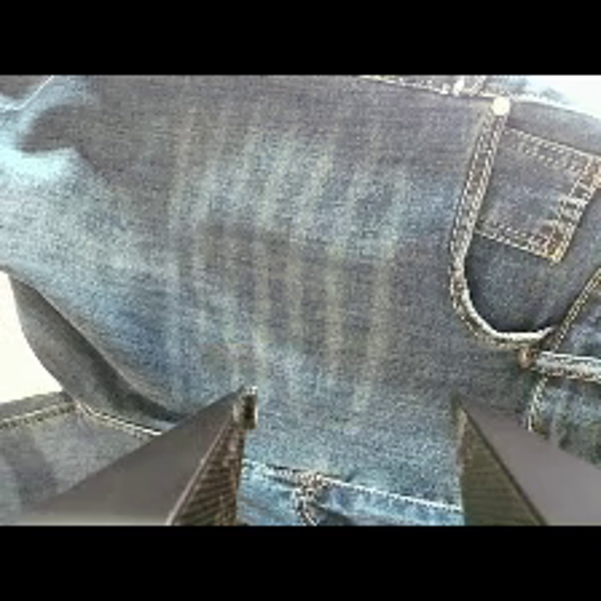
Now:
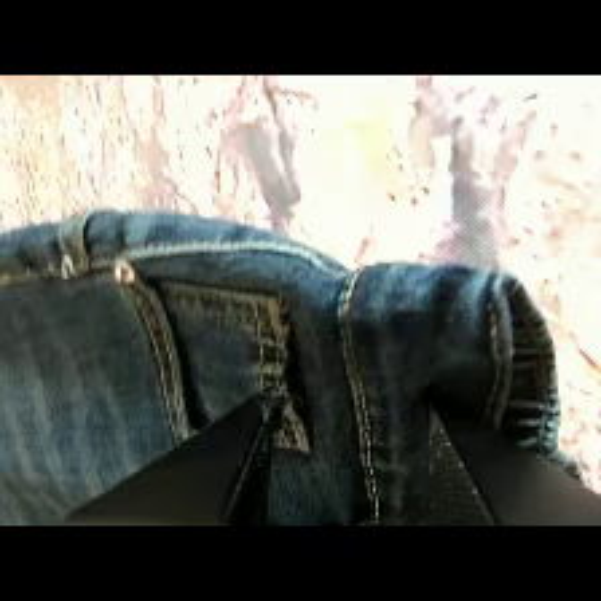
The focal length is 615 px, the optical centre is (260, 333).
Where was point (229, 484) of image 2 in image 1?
on the gripper
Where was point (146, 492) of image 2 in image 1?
on the gripper
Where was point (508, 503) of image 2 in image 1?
on the gripper
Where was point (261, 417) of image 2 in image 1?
on the gripper
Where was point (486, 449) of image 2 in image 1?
on the gripper
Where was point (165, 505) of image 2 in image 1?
on the gripper
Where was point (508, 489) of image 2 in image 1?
on the gripper
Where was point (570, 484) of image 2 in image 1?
on the gripper
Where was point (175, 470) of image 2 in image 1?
on the gripper
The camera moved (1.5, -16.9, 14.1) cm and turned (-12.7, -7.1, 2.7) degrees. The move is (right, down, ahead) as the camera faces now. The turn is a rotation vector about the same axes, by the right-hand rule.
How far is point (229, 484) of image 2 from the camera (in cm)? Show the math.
In image 1: it moves with the camera, so can't triangulate
Depth ~ 11.5 cm
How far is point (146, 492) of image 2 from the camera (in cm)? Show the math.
In image 1: it moves with the camera, so can't triangulate
Depth ~ 10.8 cm
